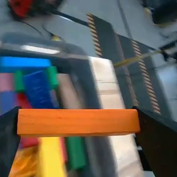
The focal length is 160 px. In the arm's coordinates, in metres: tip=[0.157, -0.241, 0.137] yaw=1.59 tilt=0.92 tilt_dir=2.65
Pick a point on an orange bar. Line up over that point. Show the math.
Orange bar: at (77, 122)
Where the gripper would land: (81, 114)
Error right in the picture ≈ -0.013 m
Error up in the picture ≈ -0.009 m
Picture right, in the arm's axes = (cos(yaw), sin(yaw)) = (cos(1.59), sin(1.59)) = (-0.019, 1.000)
Picture up, in the arm's axes = (-sin(yaw), cos(yaw)) = (-1.000, -0.019)
Move = error right × picture right + error up × picture up = -0.013 × (-0.019, 1.000) + (-0.009) × (-1.000, -0.019) = (0.009, -0.013) m
Goal = tip + move = (0.157, -0.241) + (0.009, -0.013) = (0.166, -0.254) m
Length of the move = √(0.009² + (-0.013)²) = 0.016 m
Lined up before the move (within 0.02 m)? 0.016 < 0.02, so yes
